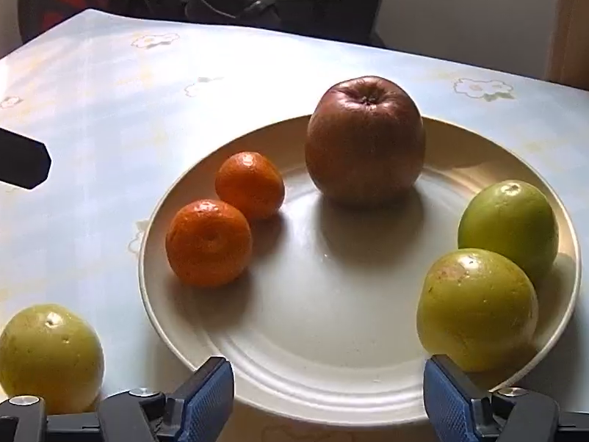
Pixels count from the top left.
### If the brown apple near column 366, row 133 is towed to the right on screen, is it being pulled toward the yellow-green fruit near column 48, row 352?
No

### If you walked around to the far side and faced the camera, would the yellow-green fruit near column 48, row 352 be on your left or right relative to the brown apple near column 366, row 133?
Right

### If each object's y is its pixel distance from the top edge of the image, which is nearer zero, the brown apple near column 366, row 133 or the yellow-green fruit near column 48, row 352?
The brown apple

